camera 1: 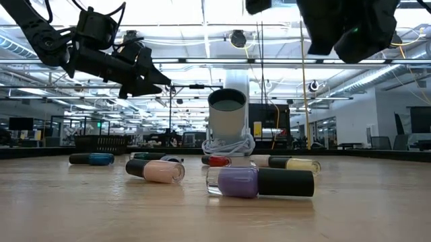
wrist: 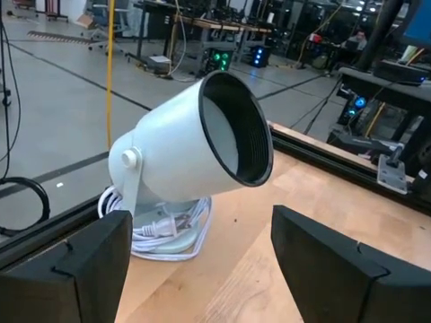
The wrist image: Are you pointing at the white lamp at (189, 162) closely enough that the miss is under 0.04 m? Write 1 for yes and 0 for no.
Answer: 1
